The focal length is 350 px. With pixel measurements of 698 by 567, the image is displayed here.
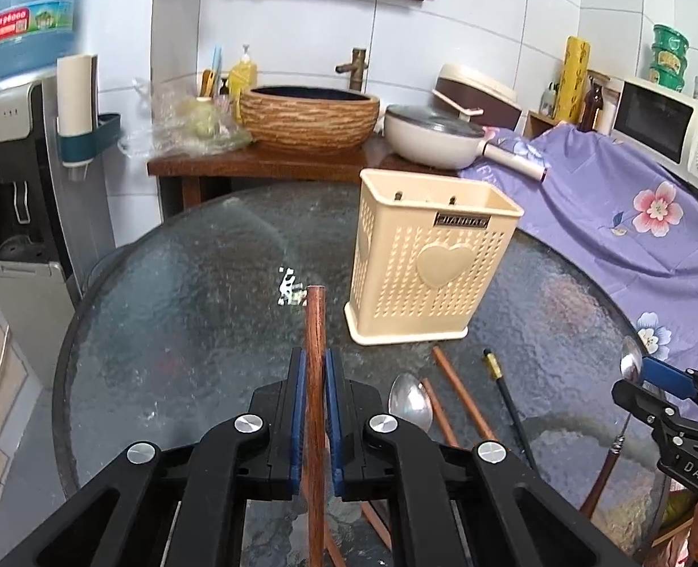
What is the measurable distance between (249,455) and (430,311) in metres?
0.294

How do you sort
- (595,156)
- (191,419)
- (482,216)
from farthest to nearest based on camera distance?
1. (595,156)
2. (482,216)
3. (191,419)

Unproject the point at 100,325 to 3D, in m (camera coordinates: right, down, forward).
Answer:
(-0.264, 0.049, 0.303)

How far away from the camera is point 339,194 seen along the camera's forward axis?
2.150ft

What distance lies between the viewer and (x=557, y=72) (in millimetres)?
1082

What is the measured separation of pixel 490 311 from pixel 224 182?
762 mm

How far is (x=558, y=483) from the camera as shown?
23.5 cm

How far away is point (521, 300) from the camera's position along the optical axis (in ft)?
1.494

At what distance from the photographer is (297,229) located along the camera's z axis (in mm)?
526

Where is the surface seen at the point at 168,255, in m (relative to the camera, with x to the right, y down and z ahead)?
(-0.240, -0.035, 0.422)

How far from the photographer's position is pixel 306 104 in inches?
28.15

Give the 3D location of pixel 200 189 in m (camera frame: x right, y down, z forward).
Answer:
(-0.370, -0.233, 0.794)

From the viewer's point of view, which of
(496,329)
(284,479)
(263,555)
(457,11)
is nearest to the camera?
(284,479)

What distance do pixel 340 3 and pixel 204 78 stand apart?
0.526 metres

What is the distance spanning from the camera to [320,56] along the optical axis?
1002 mm

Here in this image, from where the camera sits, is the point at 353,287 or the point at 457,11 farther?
the point at 457,11

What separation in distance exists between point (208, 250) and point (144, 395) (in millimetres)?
240

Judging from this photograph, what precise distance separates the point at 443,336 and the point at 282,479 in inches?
12.91

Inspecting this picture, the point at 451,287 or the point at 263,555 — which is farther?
the point at 451,287

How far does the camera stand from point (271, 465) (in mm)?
67

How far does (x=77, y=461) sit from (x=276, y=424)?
0.816 feet

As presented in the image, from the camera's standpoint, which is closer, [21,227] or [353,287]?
[353,287]

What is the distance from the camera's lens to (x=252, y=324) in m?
0.350
